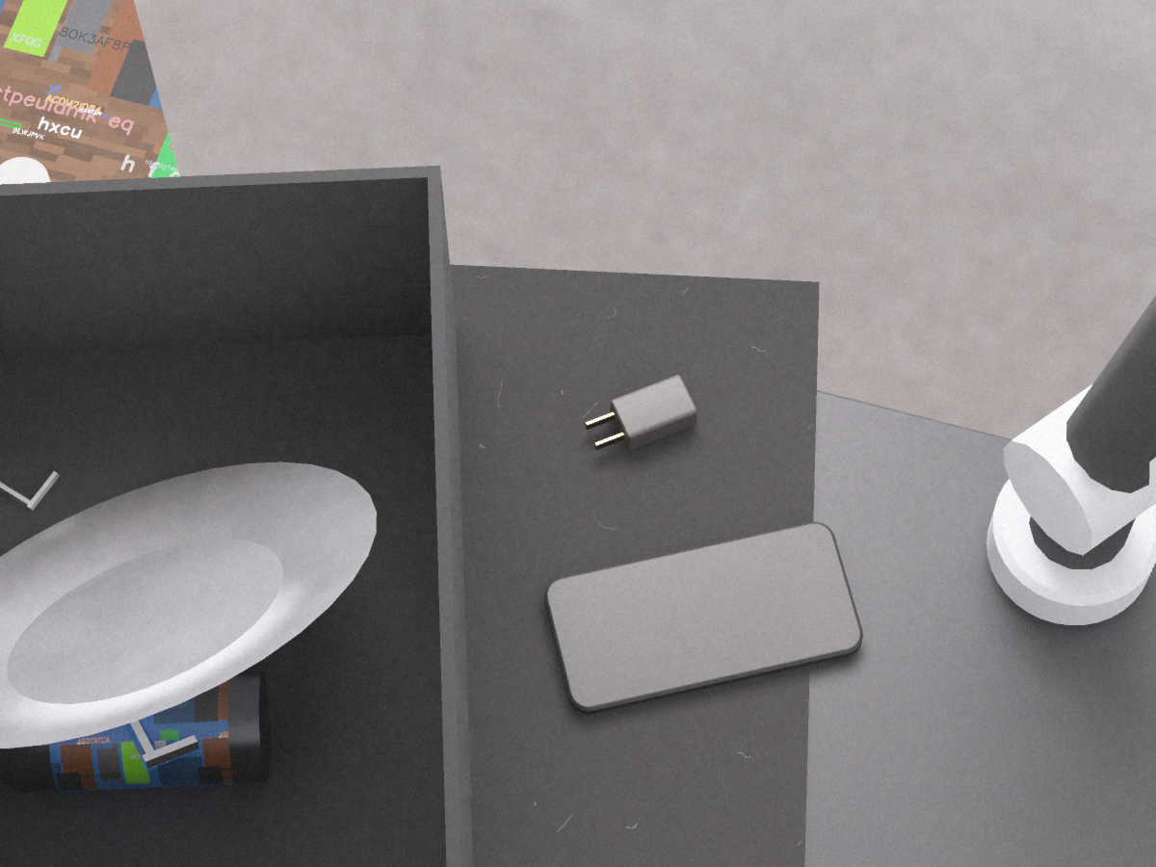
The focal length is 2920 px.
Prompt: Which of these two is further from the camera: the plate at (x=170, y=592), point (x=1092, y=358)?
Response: point (x=1092, y=358)

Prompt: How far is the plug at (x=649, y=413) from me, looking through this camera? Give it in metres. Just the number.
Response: 1.52

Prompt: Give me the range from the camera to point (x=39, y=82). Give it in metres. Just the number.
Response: 2.63

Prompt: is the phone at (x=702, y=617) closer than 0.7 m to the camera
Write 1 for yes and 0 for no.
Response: 0

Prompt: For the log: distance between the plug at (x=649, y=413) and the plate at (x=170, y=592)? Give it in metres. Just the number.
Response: 0.27

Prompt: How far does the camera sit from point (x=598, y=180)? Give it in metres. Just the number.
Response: 2.02

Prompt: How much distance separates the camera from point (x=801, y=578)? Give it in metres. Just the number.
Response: 1.49

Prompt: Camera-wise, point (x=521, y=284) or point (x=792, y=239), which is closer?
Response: point (x=521, y=284)

